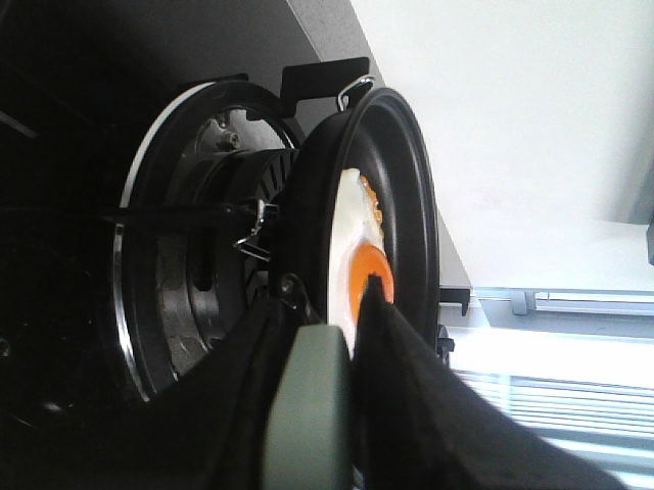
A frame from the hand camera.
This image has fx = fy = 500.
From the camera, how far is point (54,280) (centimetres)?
16.3 centimetres
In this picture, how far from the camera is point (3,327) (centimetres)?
14.8 centimetres
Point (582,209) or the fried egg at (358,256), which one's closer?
The fried egg at (358,256)
